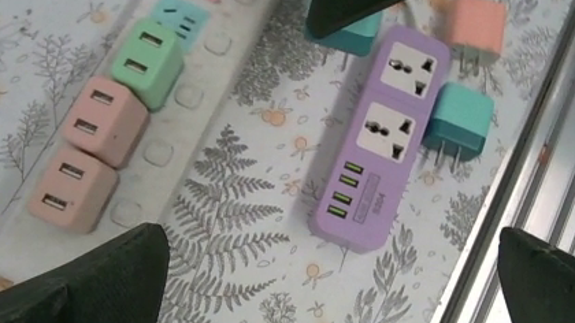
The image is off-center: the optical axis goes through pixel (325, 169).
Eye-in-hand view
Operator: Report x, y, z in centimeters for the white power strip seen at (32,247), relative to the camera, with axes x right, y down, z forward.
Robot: (-17.1, 4.5, 30.9)
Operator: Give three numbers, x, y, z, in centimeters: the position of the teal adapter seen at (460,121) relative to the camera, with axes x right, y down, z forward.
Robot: (9.4, -3.4, 37.6)
